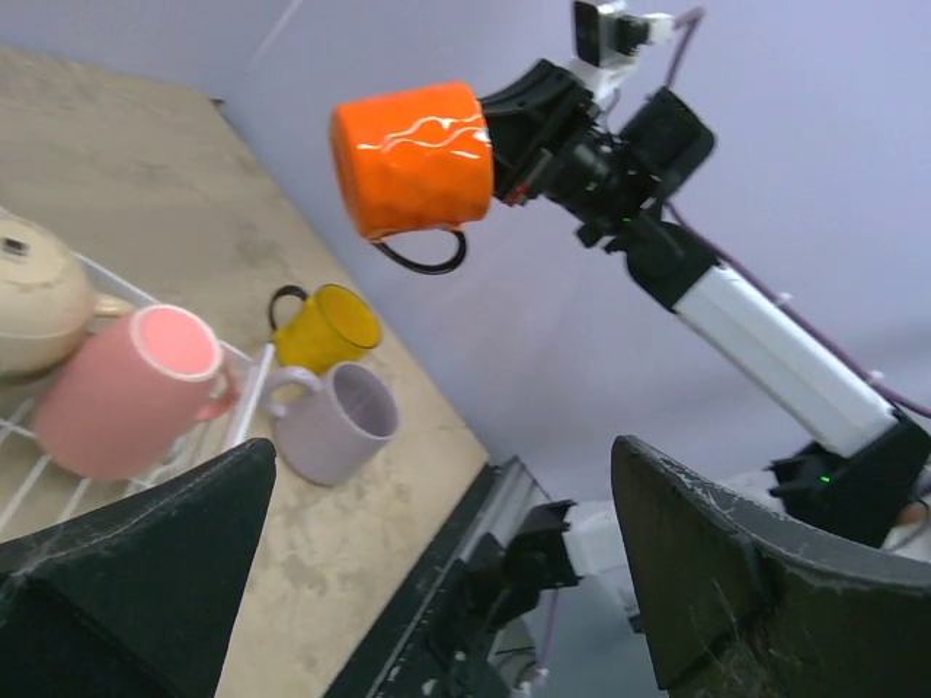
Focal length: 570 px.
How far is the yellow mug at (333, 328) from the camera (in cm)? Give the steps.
Real size ≈ 11.7 cm
Opposite edges: (274, 331), (380, 327)
Size in the image = √((380 - 274)² + (331 - 327)²) = 106 px
Depth = focal length · real size / size in the image = 570 · 11.7 / 106 = 62.9 cm
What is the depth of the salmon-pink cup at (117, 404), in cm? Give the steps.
Real size ≈ 12.2 cm
Opposite edges: (49, 454), (213, 334)
Size in the image = √((213 - 49)² + (454 - 334)²) = 203 px
Depth = focal length · real size / size in the image = 570 · 12.2 / 203 = 34.3 cm
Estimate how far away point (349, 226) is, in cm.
88.6
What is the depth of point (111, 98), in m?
0.676
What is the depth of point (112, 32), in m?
0.676
